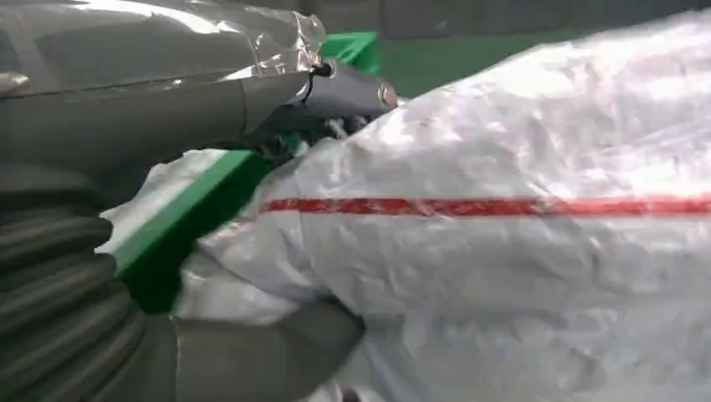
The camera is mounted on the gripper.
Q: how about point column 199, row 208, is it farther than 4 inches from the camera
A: yes
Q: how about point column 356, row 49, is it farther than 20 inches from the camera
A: no
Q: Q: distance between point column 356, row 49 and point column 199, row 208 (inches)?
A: 7.0 inches
